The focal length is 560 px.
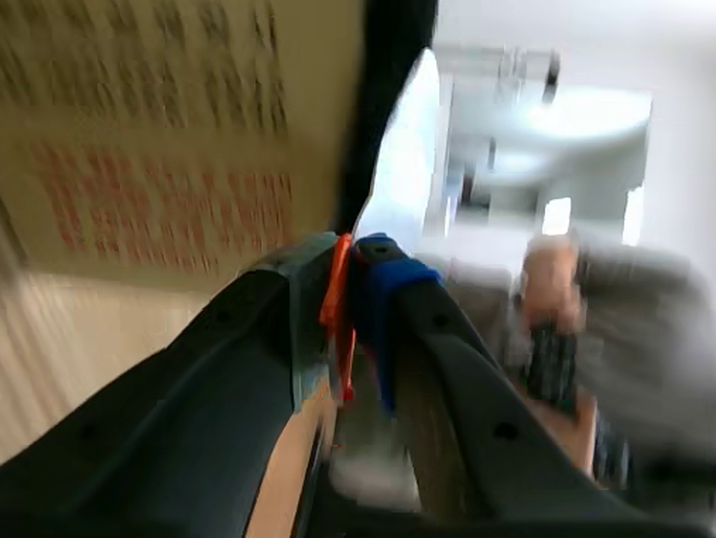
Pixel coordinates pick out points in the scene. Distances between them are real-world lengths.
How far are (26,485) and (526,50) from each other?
2.709 m

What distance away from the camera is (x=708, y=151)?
231.5cm

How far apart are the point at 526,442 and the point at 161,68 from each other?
10.8cm

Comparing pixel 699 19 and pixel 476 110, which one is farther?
pixel 476 110

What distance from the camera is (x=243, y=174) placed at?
0.135m

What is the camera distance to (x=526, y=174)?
112.20 inches

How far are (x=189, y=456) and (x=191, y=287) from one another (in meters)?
0.100

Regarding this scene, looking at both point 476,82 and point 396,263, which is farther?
point 476,82

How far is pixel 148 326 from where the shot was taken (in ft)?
0.842

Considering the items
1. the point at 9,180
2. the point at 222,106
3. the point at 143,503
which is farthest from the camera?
the point at 9,180

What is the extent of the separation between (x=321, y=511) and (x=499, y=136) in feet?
8.109

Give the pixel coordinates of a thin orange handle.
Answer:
(342, 312)

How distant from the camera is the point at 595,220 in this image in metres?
2.681

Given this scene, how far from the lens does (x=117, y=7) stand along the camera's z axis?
115 mm

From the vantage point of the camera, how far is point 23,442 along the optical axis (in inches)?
7.29

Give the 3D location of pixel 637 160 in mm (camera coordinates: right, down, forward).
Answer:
(1307, -508, 2458)

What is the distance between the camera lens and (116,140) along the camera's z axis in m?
0.137

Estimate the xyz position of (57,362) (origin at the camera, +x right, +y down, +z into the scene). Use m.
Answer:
(-0.102, 0.032, 0.197)
